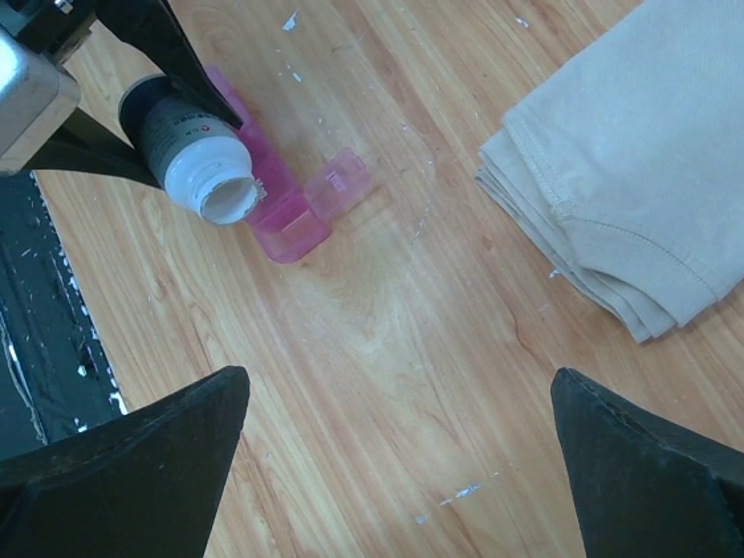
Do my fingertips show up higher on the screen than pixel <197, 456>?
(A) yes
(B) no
A
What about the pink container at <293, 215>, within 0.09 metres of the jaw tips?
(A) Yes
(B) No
B
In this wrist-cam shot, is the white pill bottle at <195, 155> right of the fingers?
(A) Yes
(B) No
B
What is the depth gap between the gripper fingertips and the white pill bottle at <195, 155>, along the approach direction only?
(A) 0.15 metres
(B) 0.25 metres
A
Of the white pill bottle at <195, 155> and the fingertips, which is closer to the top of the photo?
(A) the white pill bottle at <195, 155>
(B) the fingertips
A
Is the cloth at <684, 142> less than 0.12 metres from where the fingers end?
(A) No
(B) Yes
A
